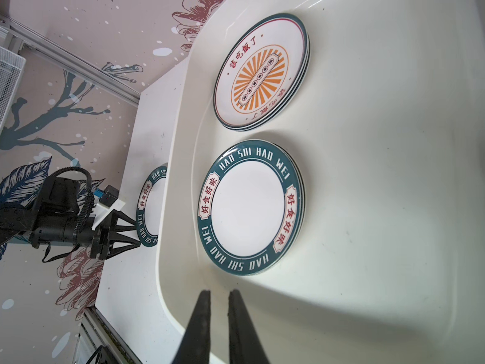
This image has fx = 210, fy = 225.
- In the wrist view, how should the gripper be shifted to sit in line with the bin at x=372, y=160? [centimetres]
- right by 16.4 cm / up by 0.8 cm
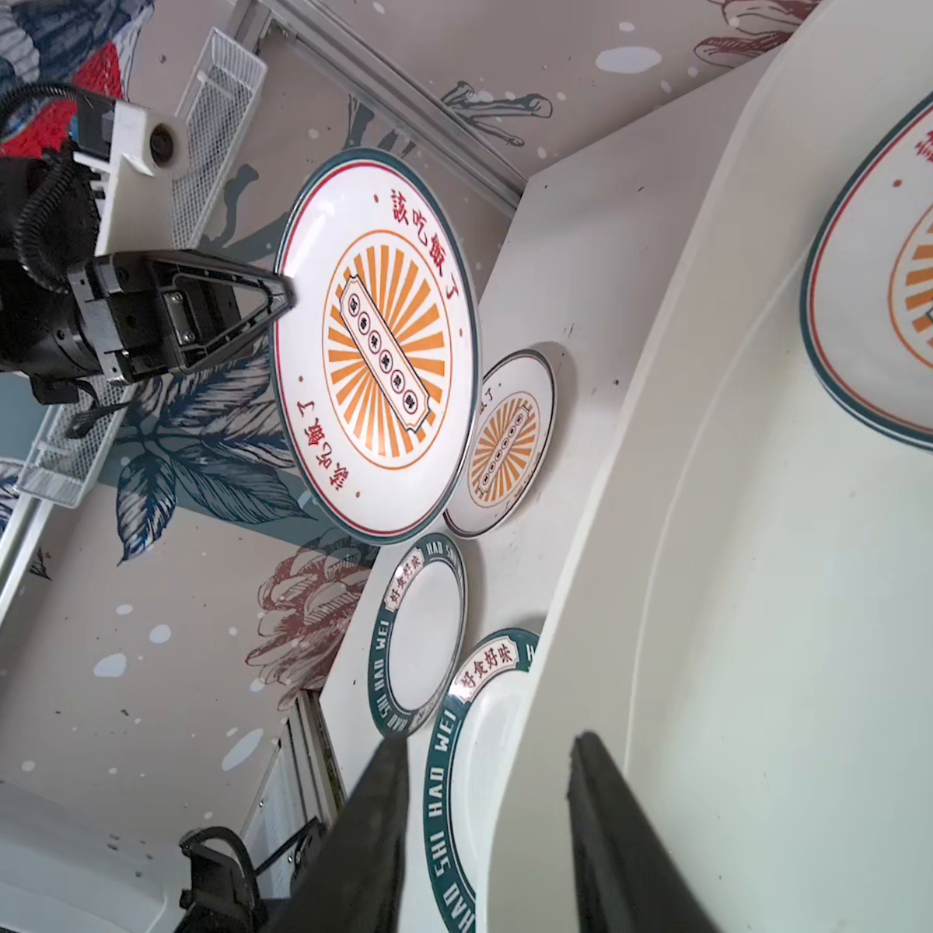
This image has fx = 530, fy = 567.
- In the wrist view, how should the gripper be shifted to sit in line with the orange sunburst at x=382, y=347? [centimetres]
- left by 5.0 cm / up by 1.6 cm
